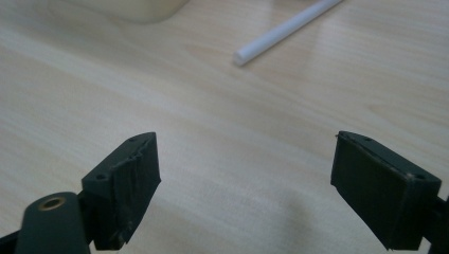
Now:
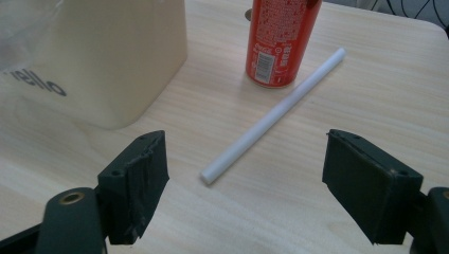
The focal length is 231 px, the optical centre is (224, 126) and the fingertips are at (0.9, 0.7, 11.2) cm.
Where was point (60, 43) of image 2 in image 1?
out of view
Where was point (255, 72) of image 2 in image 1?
out of view
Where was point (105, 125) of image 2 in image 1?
[138, 18]
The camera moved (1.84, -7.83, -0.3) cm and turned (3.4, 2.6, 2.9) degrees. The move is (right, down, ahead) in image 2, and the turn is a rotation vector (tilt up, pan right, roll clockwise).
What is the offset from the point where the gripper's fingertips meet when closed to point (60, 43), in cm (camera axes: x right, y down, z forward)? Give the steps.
Same point in image 1: out of view, so can't triangulate
Estimated depth: about 13.2 cm
Right of the camera = (x - centre x) * depth / focal length = (60 - 224) * 13.2 / 231 = -9.4 cm
Down from the camera = (y - centre y) * depth / focal length = (43 - 126) * 13.2 / 231 = -4.7 cm
Offset = (right, down, depth) - fingertips = (-9.4, -4.7, 13.2) - (0.9, 0.7, 11.2) = (-10.3, -5.4, 2.0) cm
Between the fingers? no
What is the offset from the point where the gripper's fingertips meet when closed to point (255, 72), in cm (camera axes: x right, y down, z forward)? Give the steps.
Same point in image 1: out of view, so can't triangulate
Estimated depth: about 23.2 cm
Right of the camera = (x - centre x) * depth / focal length = (255 - 224) * 23.2 / 231 = 3.1 cm
Down from the camera = (y - centre y) * depth / focal length = (72 - 126) * 23.2 / 231 = -5.4 cm
Offset = (right, down, depth) - fingertips = (3.1, -5.4, 23.2) - (0.9, 0.7, 11.2) = (2.2, -6.1, 12.0) cm
Between the fingers? no
